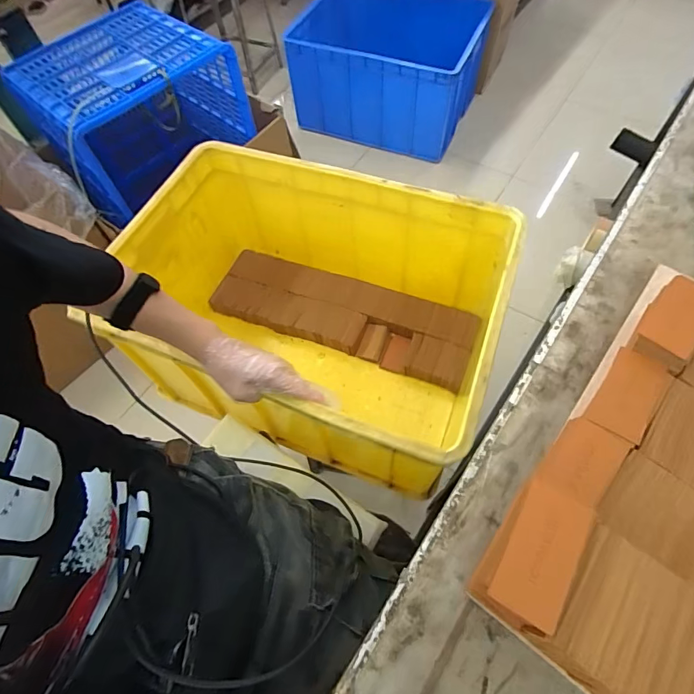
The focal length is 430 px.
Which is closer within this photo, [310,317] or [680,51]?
[310,317]

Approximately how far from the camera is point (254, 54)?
6.783 feet

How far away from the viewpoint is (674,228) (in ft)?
1.646

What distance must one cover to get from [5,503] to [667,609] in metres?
0.384

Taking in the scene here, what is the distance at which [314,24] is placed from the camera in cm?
160.0

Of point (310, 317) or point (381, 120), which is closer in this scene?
point (310, 317)

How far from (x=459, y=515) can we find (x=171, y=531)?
0.863ft

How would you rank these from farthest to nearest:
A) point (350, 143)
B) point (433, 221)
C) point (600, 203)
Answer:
1. point (350, 143)
2. point (600, 203)
3. point (433, 221)

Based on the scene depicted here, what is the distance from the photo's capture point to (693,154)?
1.822ft

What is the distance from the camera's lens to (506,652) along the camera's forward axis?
0.320 meters

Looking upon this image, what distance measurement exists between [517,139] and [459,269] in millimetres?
1282

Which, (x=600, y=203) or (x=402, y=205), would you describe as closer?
(x=402, y=205)

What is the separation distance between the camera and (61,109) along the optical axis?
1006 mm

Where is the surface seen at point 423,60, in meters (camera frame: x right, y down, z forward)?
(0.261, -0.974, 1.458)

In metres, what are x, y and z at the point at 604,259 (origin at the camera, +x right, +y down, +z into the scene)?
(0.290, -0.099, 0.483)

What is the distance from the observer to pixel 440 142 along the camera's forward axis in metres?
1.748

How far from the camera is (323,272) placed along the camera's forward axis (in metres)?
0.946

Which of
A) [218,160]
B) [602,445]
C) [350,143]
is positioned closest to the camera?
[602,445]

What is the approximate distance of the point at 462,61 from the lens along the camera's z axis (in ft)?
4.745

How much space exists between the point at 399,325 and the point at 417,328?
0.036 meters

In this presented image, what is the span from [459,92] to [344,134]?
49.9 centimetres

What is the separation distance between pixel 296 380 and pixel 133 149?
130.7 centimetres

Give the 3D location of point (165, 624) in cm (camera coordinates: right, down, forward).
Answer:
(-14.4, 22.2, 34.2)
